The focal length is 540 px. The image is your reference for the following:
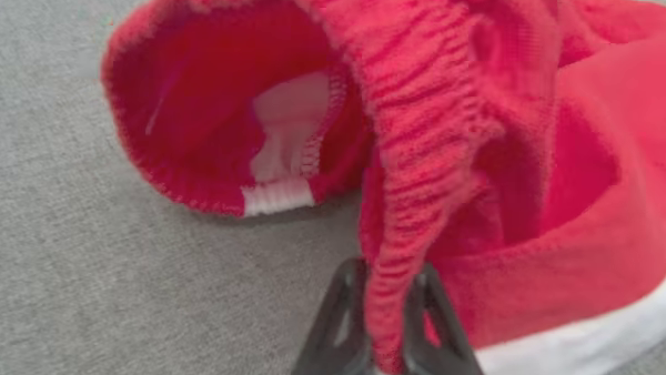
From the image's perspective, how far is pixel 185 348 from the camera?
0.140 meters

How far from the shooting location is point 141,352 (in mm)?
139

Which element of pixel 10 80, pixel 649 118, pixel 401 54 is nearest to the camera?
pixel 401 54

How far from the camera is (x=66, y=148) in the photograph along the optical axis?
0.185 meters

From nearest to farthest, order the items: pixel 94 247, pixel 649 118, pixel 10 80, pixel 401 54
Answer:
pixel 401 54
pixel 649 118
pixel 94 247
pixel 10 80

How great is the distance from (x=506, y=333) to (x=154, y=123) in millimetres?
97

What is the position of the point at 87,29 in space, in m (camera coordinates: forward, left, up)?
(0.236, 0.098, 0.063)

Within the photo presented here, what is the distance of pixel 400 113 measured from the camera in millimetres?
80

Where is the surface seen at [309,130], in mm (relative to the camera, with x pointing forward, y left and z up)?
(160, 6, 16)

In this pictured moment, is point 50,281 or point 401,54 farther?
point 50,281

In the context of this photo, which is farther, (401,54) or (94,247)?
(94,247)

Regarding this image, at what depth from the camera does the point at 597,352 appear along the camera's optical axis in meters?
0.105

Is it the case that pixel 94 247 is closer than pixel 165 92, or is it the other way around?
pixel 165 92

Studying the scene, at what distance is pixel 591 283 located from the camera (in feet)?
0.346

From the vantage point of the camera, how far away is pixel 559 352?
10.5 centimetres

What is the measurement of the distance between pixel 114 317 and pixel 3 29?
0.149m

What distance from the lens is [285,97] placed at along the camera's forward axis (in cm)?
15.3

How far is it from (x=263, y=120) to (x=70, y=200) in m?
0.063

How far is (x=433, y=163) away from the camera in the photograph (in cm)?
8.2

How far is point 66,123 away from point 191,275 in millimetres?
77

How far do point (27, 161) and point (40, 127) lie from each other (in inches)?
0.65

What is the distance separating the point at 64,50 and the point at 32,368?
133 mm

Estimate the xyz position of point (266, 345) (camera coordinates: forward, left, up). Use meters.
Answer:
(0.143, 0.017, -0.042)
